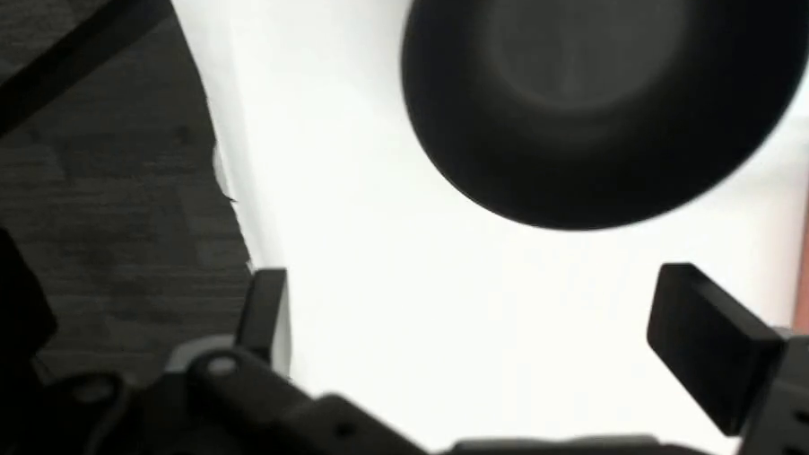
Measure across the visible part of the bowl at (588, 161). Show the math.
Physical size ≈ 16.7 cm
Opposite edges: (403, 88), (796, 88)
Size in the image = 796 − 403 = 393 px
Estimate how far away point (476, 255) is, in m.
0.418
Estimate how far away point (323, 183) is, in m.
0.410
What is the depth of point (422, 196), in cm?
40.2
